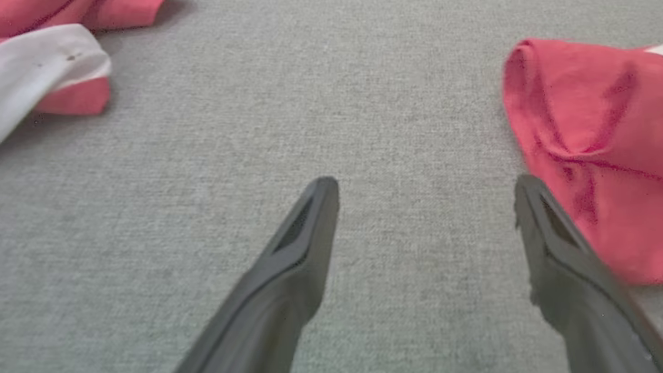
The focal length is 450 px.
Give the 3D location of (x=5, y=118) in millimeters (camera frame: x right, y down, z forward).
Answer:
(-117, -25, 182)

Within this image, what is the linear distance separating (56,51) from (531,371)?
0.673ft

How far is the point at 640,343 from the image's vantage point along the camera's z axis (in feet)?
0.194

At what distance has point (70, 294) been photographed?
14.9 cm

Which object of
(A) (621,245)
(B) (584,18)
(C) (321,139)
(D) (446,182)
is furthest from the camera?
(B) (584,18)

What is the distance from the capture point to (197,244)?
15.6 cm

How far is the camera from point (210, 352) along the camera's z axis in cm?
7.0

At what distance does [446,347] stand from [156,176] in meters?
0.118

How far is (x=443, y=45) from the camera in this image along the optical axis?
0.727 ft

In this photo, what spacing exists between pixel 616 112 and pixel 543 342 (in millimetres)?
83

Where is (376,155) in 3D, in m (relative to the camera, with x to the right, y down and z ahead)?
(0.018, -0.012, 0.173)

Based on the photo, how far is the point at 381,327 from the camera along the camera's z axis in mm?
131

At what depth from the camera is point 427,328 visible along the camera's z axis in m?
0.129

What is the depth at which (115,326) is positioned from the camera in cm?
14.1

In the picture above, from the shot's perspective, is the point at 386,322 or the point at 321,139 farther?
the point at 321,139

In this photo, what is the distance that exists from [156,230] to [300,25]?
0.140 metres

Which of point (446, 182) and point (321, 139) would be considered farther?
point (321, 139)

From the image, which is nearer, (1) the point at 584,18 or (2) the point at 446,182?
(2) the point at 446,182

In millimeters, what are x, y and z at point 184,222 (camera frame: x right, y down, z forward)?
(-48, 12, 162)

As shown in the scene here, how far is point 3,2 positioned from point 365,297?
0.632 feet

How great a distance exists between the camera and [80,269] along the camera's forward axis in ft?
0.506

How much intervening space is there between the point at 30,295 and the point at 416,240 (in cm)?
11.7

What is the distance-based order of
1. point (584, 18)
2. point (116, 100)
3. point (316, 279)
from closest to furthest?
point (316, 279) → point (116, 100) → point (584, 18)
